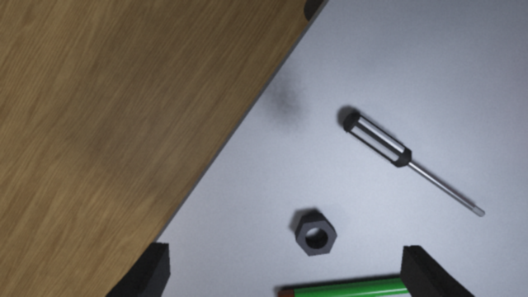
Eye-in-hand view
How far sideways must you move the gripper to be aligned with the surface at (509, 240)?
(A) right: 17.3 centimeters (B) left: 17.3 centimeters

(A) right: 17.3 centimeters

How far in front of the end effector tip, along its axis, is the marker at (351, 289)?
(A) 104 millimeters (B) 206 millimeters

(A) 104 millimeters

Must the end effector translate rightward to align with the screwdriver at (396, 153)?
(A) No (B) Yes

(B) Yes

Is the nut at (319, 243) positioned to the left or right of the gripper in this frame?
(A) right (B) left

(A) right

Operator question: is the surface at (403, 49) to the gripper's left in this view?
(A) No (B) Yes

(A) No

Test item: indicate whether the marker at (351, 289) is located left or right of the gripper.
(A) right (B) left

(A) right

